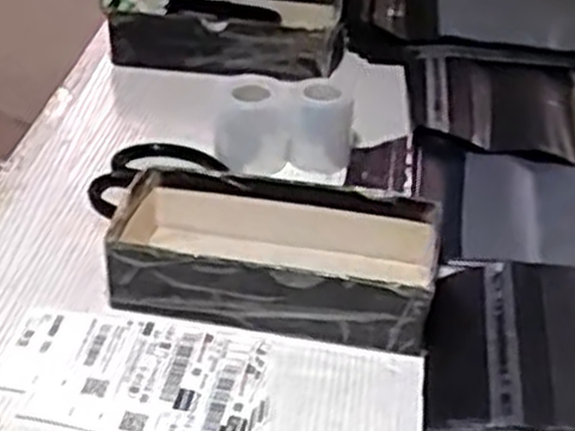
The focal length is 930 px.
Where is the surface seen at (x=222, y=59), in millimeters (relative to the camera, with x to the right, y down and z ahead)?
(-61, -148, 886)

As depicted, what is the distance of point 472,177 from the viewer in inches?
31.14

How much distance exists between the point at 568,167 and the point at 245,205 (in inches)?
11.26

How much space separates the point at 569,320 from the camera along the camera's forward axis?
607mm

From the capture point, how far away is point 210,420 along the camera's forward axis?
540mm

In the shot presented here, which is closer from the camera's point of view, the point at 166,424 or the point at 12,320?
the point at 166,424

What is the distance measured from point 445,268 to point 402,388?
12.5cm

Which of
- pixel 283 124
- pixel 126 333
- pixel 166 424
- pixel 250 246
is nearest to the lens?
pixel 166 424

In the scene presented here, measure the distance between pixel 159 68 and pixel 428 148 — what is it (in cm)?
28.5

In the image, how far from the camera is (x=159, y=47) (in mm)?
903

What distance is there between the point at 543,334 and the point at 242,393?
19.6 centimetres

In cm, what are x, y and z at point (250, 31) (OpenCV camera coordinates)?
(-3.5, -17.4, 89.0)

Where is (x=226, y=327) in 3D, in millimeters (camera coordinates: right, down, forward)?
(-40, 73, 603)

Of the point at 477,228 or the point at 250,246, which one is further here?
the point at 477,228

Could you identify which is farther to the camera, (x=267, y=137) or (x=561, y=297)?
(x=267, y=137)

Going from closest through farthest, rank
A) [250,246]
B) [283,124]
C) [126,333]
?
[126,333], [250,246], [283,124]

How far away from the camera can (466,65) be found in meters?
0.89

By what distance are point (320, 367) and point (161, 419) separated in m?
0.11

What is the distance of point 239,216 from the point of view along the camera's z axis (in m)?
0.68

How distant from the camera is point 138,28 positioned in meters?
0.92

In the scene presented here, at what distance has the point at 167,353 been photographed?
1.913ft

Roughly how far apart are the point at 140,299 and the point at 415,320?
17.8cm

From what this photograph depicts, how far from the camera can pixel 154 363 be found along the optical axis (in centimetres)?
57.6
